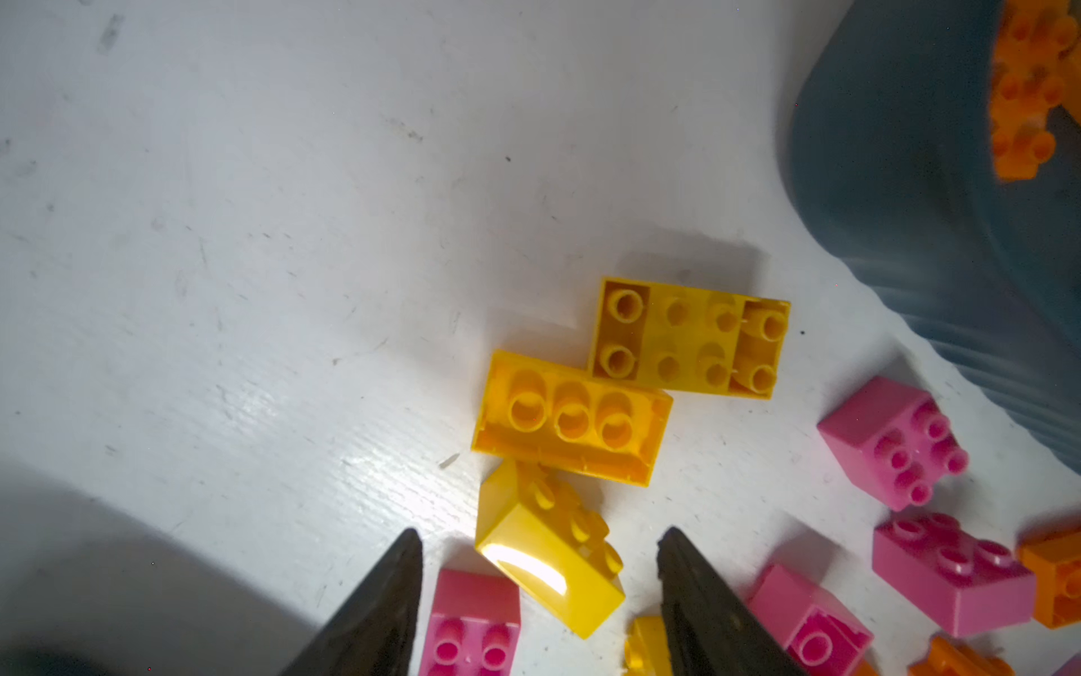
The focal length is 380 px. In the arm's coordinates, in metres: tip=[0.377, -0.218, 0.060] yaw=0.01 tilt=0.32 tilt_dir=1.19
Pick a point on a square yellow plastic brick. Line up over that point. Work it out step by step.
Square yellow plastic brick: pixel (684, 339)
Going straight down, the gripper lands at: (526, 500)
Offset right in the picture ≈ 0.051 m
Offset up in the picture ≈ 0.043 m
Picture right, in the arm's axes = (cos(yaw), sin(yaw)) = (cos(0.01), sin(0.01)) = (1.000, 0.010)
Picture up, in the arm's axes = (-sin(yaw), cos(yaw)) = (-0.010, 1.000)
Move = offset right × picture right + offset up × picture up = 0.051 × (1.000, 0.010) + 0.043 × (-0.010, 1.000) = (0.051, 0.044) m
Goal = tip + move = (0.377, -0.218) + (0.051, 0.044) = (0.428, -0.174) m
Distance to move = √(0.051² + 0.044²) = 0.067 m
Lined up before the move (within 0.02 m)? 0.067 ≥ 0.02, so no
